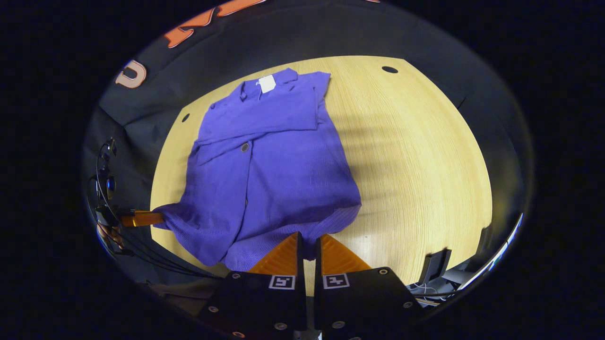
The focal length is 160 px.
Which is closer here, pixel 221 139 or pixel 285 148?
pixel 285 148

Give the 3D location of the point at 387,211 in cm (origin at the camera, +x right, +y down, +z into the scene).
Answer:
(12.8, 6.3, 19.8)

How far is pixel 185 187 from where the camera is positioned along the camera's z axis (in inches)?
12.07

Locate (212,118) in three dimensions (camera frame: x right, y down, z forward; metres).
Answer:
(-0.276, -0.195, 0.372)

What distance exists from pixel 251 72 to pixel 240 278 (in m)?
0.694

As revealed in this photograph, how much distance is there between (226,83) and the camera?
48.3cm

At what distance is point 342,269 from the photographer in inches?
2.93

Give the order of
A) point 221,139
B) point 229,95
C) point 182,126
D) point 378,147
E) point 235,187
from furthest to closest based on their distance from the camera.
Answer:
1. point 182,126
2. point 229,95
3. point 221,139
4. point 235,187
5. point 378,147

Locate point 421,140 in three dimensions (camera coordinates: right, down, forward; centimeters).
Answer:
(22.5, -7.3, 21.7)

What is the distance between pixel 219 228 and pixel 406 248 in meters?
0.316

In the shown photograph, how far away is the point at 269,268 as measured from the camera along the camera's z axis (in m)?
0.078

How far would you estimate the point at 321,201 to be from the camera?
22.4 centimetres

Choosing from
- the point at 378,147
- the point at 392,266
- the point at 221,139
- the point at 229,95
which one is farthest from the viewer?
the point at 229,95

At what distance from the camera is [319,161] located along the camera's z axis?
0.247 metres

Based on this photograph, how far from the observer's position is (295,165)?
0.835 feet

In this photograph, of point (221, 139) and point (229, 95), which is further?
point (229, 95)

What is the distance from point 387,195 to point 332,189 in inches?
3.49

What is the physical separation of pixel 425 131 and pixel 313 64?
42.4cm

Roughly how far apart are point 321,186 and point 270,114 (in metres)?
0.217

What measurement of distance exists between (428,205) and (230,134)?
0.423m

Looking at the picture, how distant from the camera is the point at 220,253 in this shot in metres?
0.203

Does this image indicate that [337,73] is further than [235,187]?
Yes

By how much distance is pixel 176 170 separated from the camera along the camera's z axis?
1.197 ft
